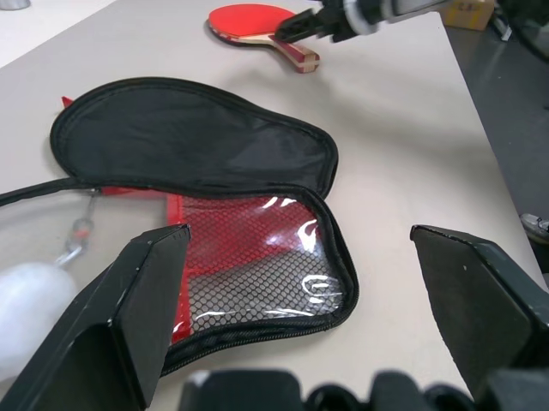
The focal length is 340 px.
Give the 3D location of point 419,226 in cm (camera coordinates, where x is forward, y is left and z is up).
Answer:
(10.3, -4.4, -0.6)

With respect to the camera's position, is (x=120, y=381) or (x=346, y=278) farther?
(x=346, y=278)

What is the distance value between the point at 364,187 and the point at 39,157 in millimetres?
303

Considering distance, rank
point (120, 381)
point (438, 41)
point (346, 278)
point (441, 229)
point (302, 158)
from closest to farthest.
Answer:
point (120, 381)
point (441, 229)
point (346, 278)
point (302, 158)
point (438, 41)

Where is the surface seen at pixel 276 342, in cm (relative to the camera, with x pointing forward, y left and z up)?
(20.4, -0.1, -8.1)

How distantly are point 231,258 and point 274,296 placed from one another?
41 millimetres

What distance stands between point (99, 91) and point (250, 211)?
252mm

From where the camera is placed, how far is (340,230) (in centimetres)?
25.0

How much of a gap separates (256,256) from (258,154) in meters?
0.117

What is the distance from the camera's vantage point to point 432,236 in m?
0.092

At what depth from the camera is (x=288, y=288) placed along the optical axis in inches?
8.80

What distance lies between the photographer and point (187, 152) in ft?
1.043

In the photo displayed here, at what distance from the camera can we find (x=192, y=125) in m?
0.350

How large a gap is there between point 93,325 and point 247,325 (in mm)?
147

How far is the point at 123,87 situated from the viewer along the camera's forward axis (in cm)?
38.6

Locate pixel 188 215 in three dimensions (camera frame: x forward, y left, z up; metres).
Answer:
(0.253, 0.065, -0.006)

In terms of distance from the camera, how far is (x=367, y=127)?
362mm

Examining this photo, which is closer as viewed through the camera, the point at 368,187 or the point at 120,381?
the point at 120,381

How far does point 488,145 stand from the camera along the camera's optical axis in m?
0.349

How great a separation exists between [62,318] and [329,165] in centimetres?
27.3

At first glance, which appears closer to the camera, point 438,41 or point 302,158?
point 302,158

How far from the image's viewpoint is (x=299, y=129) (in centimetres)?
34.7

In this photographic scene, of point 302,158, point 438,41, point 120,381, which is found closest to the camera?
point 120,381
